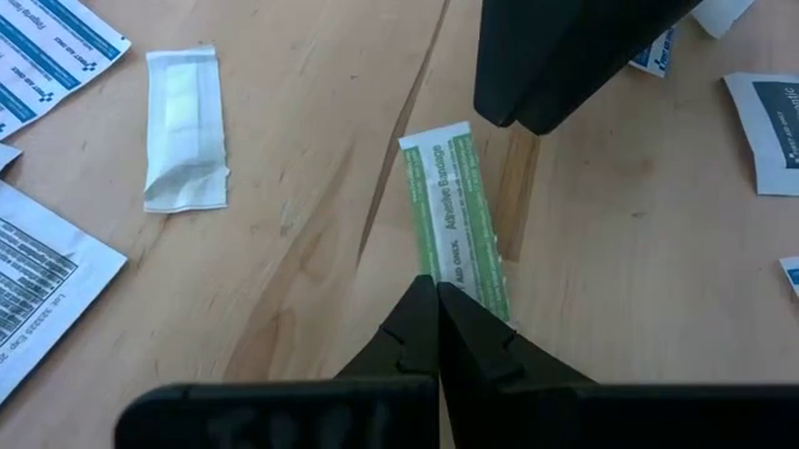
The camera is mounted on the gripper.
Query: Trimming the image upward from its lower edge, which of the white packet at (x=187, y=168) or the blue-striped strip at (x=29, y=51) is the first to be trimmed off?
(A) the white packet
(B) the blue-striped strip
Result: (A)
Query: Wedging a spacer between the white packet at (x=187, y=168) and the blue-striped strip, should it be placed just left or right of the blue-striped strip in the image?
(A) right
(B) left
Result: (A)
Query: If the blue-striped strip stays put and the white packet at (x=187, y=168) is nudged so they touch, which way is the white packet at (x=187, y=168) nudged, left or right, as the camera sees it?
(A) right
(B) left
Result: (B)
